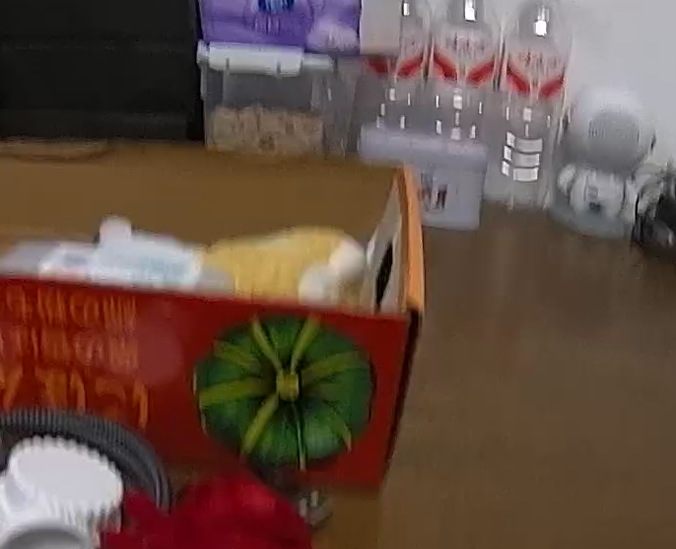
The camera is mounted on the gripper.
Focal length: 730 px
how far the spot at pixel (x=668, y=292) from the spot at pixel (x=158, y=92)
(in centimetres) 44.1 centimetres
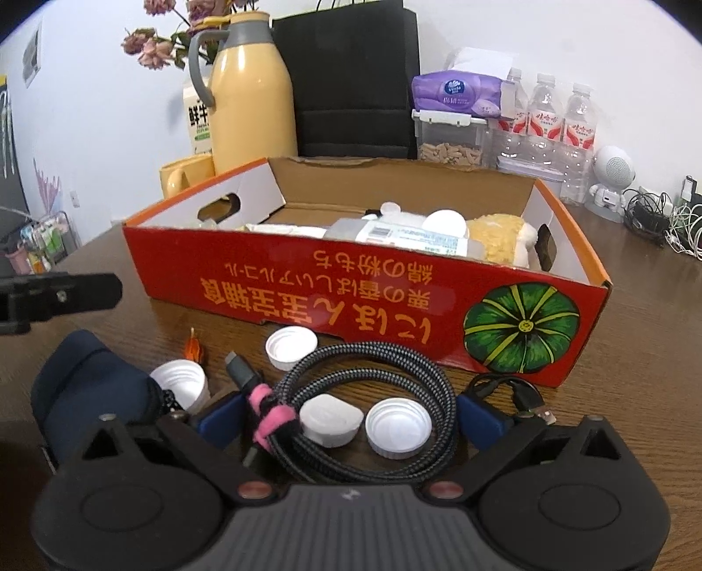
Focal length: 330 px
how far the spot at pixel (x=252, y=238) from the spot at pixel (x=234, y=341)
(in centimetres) 7.3 centimetres
